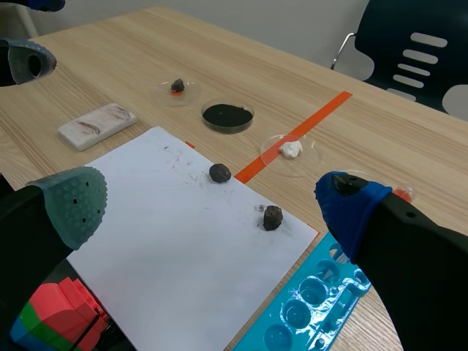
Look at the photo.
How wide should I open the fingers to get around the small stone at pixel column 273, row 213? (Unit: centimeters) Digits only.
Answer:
2.1
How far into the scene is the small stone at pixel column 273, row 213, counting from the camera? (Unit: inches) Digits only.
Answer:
13.1
